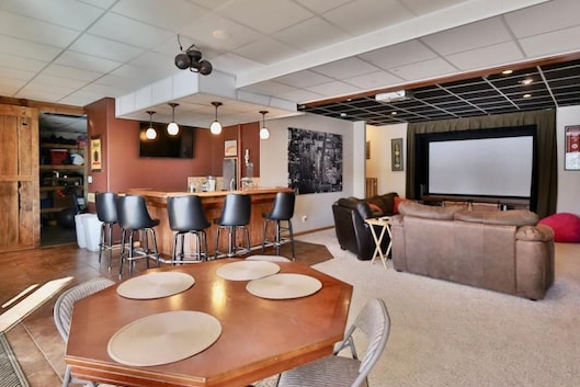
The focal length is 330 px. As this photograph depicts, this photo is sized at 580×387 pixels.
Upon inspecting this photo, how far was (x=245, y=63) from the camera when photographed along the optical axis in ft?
13.5

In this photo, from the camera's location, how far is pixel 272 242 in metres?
5.61

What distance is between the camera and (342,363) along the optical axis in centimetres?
161

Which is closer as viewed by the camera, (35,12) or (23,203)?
(35,12)

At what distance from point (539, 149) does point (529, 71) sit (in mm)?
3659

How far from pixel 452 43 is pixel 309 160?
4303mm

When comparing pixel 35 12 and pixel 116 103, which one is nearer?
pixel 35 12

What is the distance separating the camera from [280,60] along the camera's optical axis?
4053 millimetres

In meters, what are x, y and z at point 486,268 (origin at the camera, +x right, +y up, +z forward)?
(2.15, -0.81, 3.67)

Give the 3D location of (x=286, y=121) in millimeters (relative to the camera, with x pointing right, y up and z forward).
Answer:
(-69, 1503, 6776)

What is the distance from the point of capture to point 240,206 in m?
4.40

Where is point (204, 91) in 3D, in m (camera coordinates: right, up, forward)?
(-1.11, 1.33, 4.25)

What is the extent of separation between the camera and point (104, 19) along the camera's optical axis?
281 cm

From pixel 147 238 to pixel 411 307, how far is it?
3.55 metres

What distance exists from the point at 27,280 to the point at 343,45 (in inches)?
185

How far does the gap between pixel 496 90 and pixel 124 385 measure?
233 inches

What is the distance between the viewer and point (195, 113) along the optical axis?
5.69 metres

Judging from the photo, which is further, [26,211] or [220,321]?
[26,211]

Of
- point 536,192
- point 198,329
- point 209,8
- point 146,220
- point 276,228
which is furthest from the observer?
point 536,192

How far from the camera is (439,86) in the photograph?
4.78 metres

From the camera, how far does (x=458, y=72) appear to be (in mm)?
4151

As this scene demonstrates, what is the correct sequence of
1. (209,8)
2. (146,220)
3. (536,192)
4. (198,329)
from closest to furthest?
(198,329), (209,8), (146,220), (536,192)

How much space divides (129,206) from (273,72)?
2467mm
